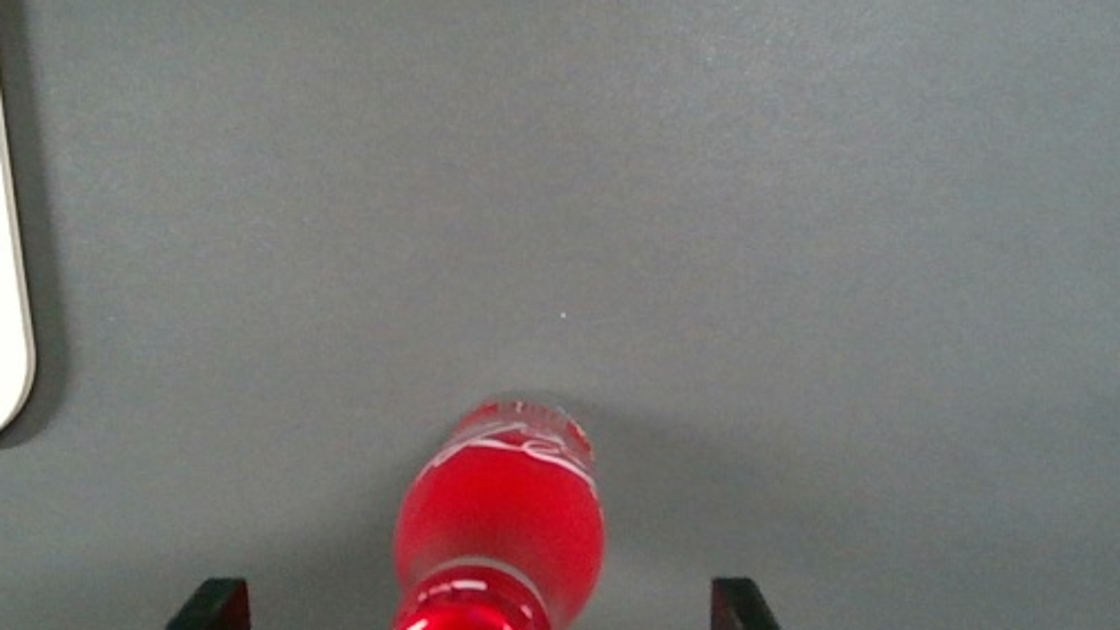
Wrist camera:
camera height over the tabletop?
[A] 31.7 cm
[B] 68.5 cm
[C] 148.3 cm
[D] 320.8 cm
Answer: [A] 31.7 cm
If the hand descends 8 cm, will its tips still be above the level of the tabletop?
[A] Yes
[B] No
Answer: [A] Yes
